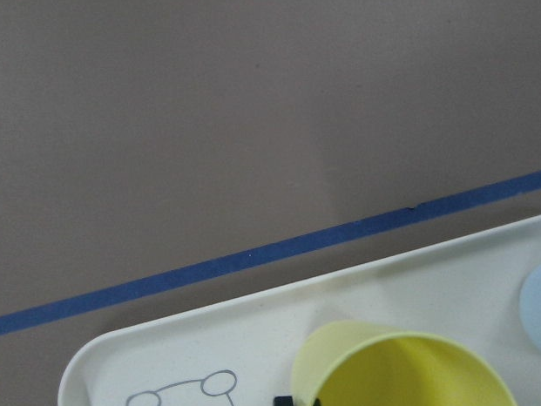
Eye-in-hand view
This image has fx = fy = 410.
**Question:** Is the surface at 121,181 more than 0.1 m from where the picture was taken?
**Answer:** yep

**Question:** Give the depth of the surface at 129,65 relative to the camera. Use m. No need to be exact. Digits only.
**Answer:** 0.24

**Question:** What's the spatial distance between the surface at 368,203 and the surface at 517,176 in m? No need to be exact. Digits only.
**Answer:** 0.09

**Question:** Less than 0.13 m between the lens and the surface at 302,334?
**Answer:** nope

